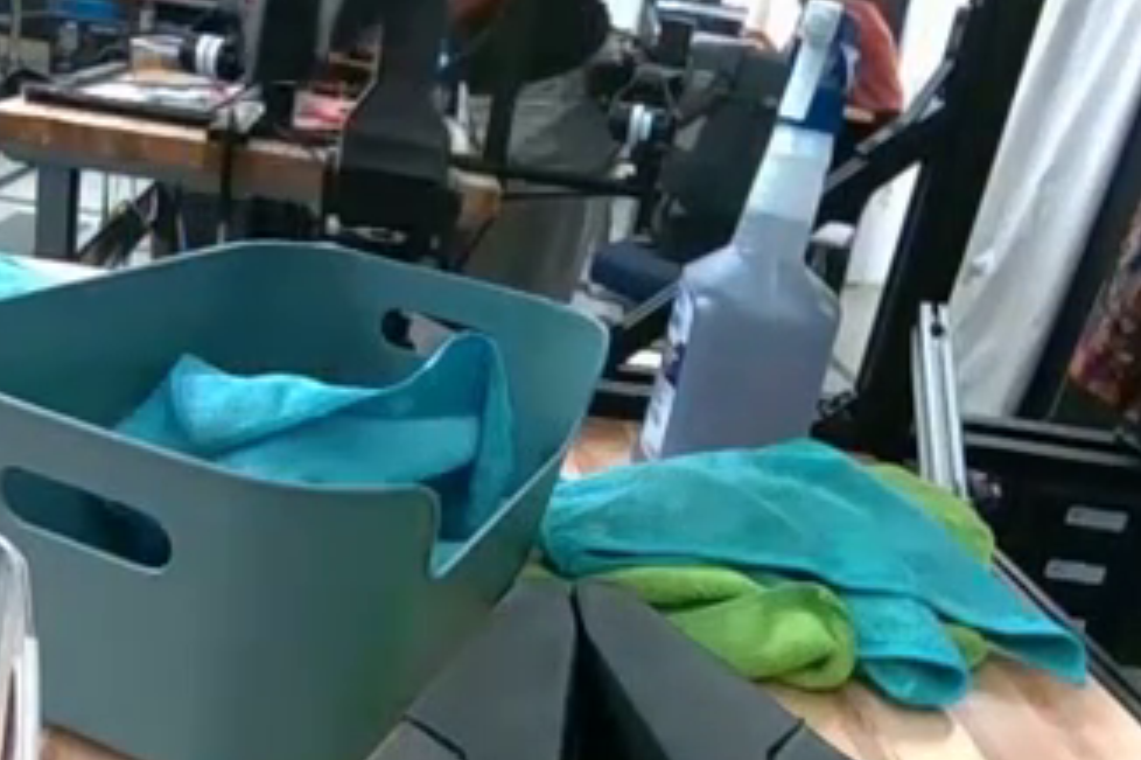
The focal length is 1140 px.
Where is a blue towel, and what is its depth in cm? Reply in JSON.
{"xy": [775, 506], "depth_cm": 55.3}
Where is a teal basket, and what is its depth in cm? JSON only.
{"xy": [253, 618], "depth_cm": 34.1}
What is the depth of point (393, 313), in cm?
60.0
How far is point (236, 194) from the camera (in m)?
1.709
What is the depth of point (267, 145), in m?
1.719
